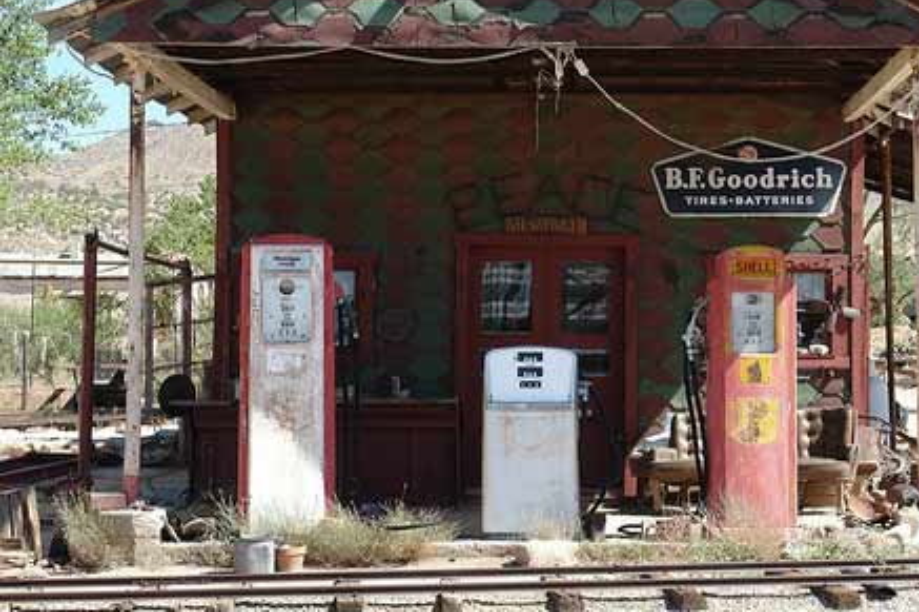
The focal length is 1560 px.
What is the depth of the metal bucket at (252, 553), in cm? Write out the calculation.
Edge pixels: (233, 556), (275, 556)
Physical size ≈ 29.6 cm
Apparent size = 275 - 233 = 42 px
Depth = focal length · physical size / apparent size = 1560 · 29.6 / 42 = 1099.4 cm
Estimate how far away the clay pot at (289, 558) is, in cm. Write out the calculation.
Edge pixels: (276, 557), (305, 557)
Physical size ≈ 21.1 cm
Apparent size = 305 - 276 = 29 px
Depth = focal length · physical size / apparent size = 1560 · 21.1 / 29 = 1135.0 cm
